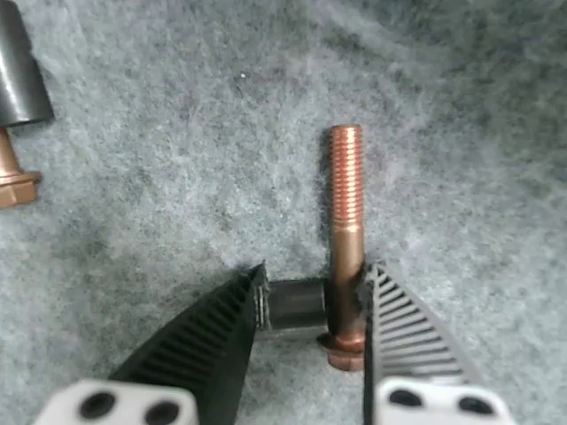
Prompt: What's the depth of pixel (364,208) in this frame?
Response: 12.0 centimetres

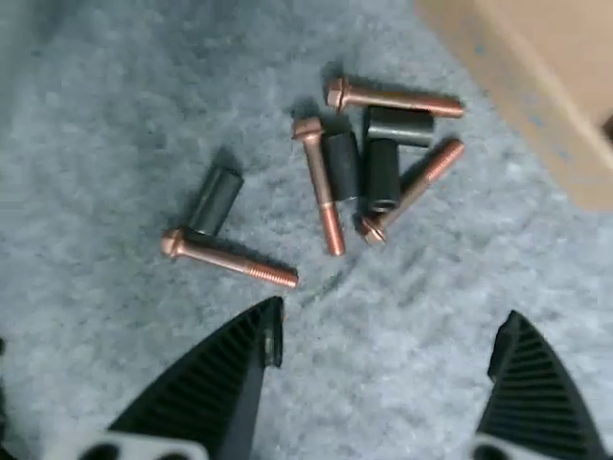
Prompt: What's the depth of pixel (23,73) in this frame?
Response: 22.8 centimetres

